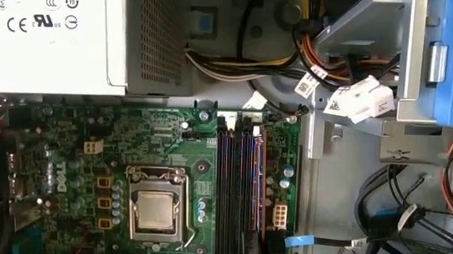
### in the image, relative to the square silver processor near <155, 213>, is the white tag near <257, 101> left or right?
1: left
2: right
2

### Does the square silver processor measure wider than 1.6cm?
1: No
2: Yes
2

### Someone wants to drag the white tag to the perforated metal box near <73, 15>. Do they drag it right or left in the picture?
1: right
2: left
2

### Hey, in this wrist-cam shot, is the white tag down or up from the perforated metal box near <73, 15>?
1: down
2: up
1

